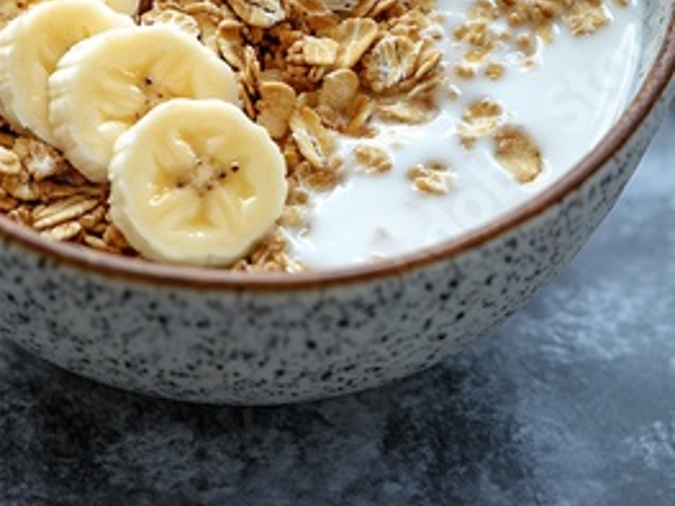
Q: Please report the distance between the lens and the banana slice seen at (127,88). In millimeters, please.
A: Approx. 548 mm
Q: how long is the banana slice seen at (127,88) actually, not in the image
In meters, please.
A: Approx. 0.030 m
